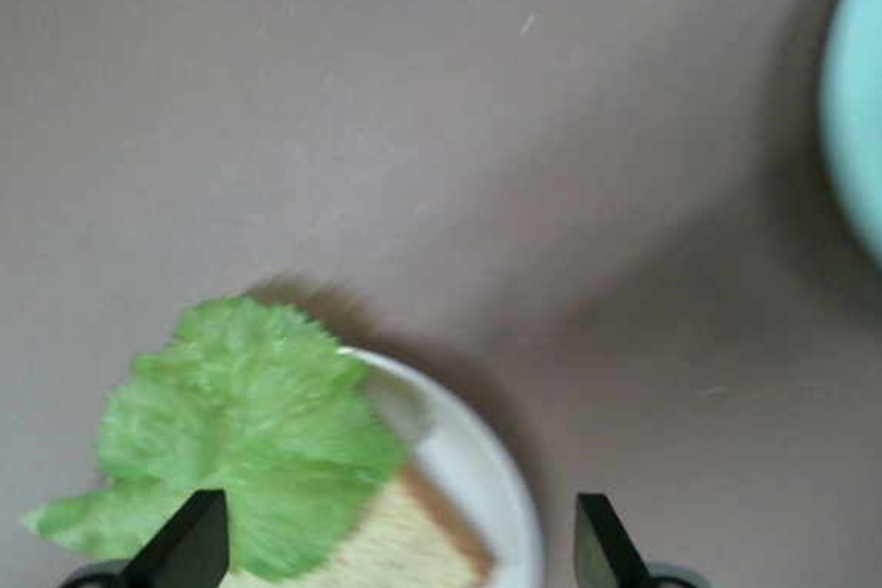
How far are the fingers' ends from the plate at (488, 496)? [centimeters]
11.6
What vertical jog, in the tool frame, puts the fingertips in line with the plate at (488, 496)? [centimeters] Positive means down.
4.6
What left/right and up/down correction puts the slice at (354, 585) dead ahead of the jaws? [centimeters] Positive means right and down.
(-3.2, 9.2)
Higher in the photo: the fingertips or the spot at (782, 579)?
the fingertips
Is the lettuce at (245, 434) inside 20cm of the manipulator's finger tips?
yes
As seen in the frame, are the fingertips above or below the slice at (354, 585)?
above
